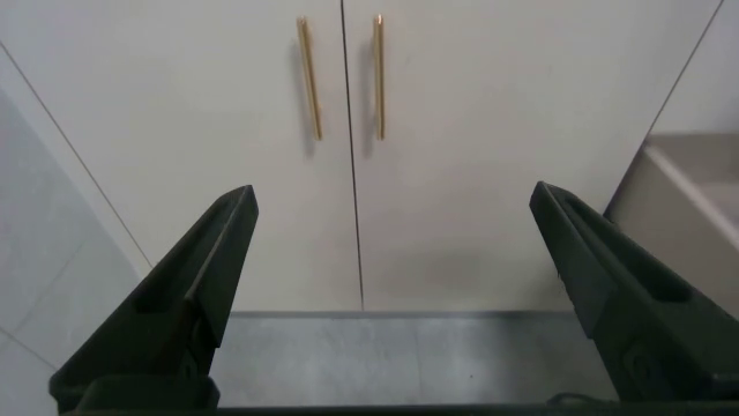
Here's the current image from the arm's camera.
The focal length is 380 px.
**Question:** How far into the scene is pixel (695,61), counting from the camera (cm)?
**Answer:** 42.9 centimetres.

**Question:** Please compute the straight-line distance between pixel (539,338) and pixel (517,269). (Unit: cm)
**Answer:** They're about 24.0 centimetres apart.

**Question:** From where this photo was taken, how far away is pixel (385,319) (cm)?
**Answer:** Maybe 86.2 centimetres.

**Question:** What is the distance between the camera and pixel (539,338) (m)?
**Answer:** The camera is 0.828 metres from pixel (539,338).

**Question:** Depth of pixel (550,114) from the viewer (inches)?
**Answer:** Approximately 18.7 inches.

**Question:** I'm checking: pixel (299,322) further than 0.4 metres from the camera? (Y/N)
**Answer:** Y

